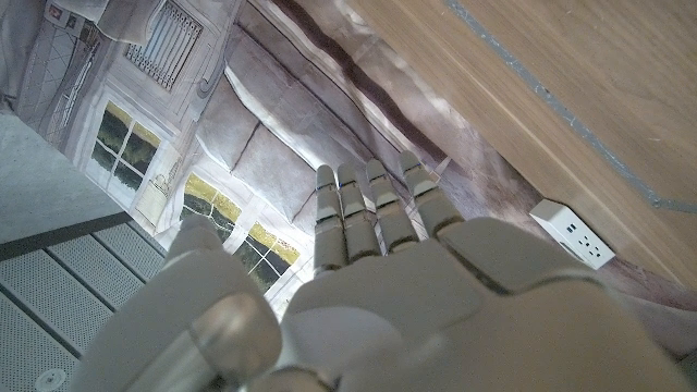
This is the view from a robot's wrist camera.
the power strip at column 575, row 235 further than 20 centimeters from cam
Yes.
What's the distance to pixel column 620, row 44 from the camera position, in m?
~0.185 meters.
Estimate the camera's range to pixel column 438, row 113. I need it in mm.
~572 millimeters.
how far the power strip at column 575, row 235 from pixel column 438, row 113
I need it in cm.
~36.2 centimeters.
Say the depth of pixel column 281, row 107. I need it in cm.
~54.9 centimeters.
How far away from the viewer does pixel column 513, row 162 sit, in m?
~0.526 meters.
